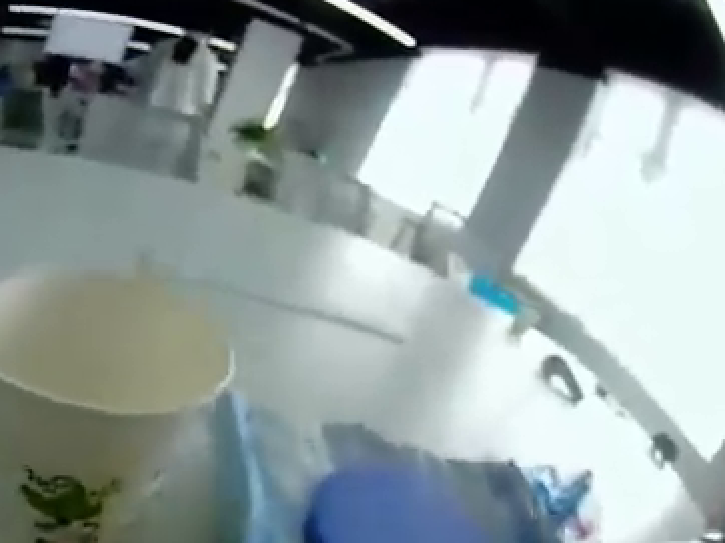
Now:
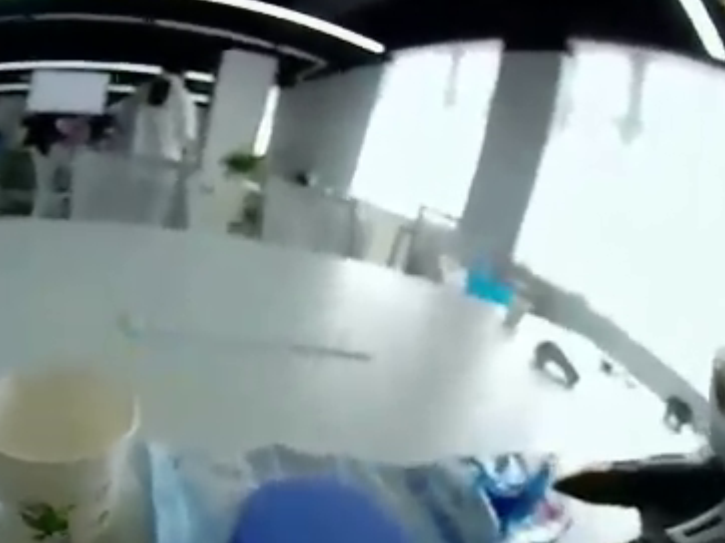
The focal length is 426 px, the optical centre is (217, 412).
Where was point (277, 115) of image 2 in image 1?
[293, 92]
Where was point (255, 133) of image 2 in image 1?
[268, 106]
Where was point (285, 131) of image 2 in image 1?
[300, 108]
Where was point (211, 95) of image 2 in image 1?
[230, 63]
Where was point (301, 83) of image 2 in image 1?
[323, 64]
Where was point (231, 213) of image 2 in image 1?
[234, 181]
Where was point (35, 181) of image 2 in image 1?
[41, 123]
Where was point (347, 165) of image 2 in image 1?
[358, 151]
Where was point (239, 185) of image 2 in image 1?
[245, 155]
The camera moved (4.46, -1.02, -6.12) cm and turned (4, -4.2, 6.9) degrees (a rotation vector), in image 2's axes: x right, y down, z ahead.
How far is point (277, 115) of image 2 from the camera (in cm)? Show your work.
In image 1: (293, 92)
Lens distortion: too large to triangulate
Depth ≈ 490.1 cm
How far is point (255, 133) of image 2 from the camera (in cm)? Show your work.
In image 1: (268, 106)
Lens distortion: too large to triangulate
Depth ≈ 444.7 cm
